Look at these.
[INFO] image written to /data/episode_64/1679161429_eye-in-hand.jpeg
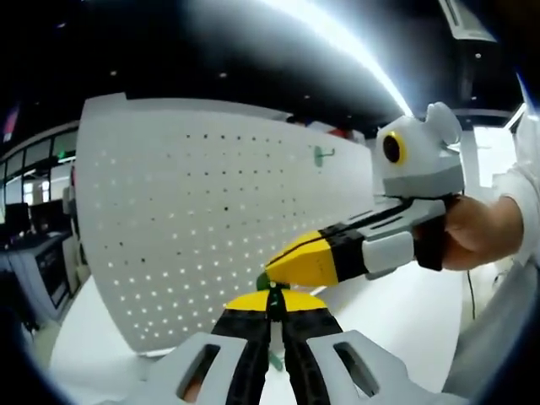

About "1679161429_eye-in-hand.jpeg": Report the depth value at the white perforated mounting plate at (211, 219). Close to 23.7 centimeters.
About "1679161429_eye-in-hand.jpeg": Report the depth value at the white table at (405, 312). I'd say 24.2 centimeters.
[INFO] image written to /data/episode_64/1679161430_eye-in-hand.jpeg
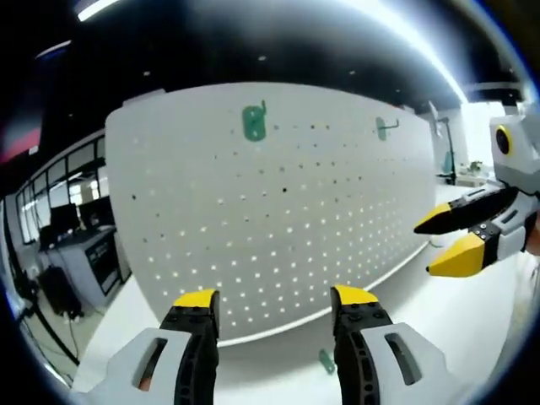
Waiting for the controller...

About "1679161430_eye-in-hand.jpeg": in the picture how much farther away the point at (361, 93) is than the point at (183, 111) 270.6 centimeters more distance.
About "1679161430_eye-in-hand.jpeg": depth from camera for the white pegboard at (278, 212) Depth: 22.0 centimeters.
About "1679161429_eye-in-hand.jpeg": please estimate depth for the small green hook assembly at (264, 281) It's 12.0 centimeters away.
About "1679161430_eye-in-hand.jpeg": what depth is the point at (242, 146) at The depth is 19.5 centimeters.
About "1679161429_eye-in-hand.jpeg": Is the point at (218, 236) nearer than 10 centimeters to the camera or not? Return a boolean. False
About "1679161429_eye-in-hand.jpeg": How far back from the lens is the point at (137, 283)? Roughly 17.3 centimeters.
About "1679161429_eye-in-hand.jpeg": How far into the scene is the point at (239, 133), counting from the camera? Estimated at 25.2 centimeters.
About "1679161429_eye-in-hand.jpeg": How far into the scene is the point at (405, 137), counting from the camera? Maybe 9.5 centimeters.
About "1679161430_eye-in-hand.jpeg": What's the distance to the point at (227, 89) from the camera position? It's about 17.7 centimeters away.
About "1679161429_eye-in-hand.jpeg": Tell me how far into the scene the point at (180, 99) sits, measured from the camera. 219.2 centimeters.
